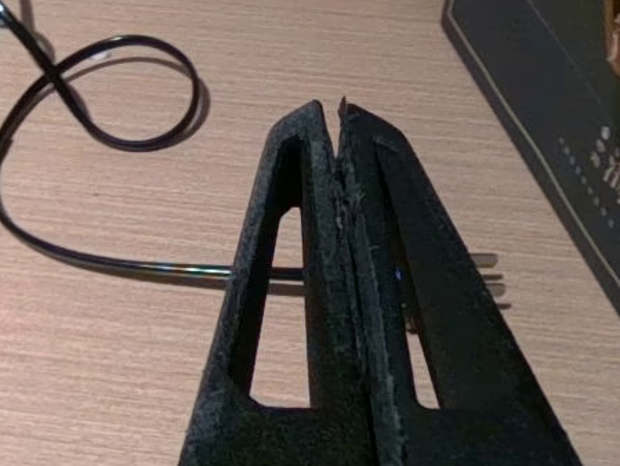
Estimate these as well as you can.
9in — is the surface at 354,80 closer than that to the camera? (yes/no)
no
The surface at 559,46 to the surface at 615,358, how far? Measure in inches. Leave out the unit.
4
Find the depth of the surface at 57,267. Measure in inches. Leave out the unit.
13
